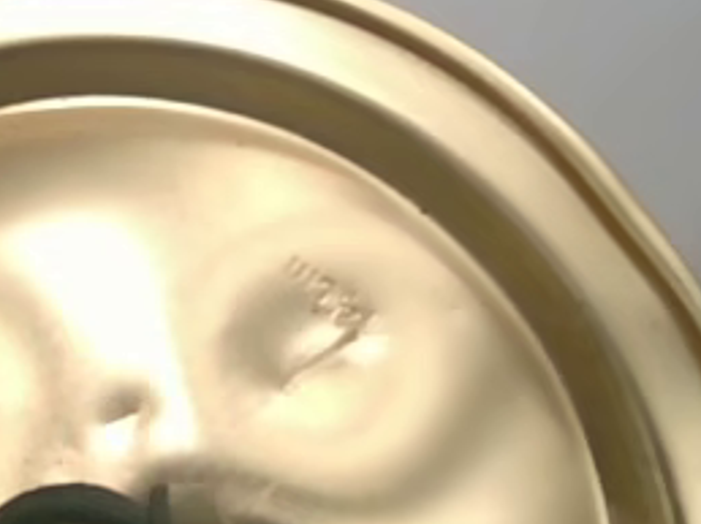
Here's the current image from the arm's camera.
So how far away from us is the lid at (x=99, y=270) in this picture (cm)?
Answer:
14.1 centimeters.
Is it more than 20 centimeters from the camera to the spot at (x=213, y=218)? (Y/N)
Answer:
N.
Distance from the lid at (x=99, y=270) to the spot at (x=552, y=202) (cm)?
Answer:
6.0 centimeters.
How far does the spot at (x=482, y=386) lie from the point of view of this shot (cm)?
Answer:
14.4 centimeters.
please estimate depth for the spot at (x=561, y=147)
Give it in cm.
Answer:
13.9 centimeters.
What's the distance to the spot at (x=259, y=77) from the camera position (cm)?
Answer:
14.2 centimeters.
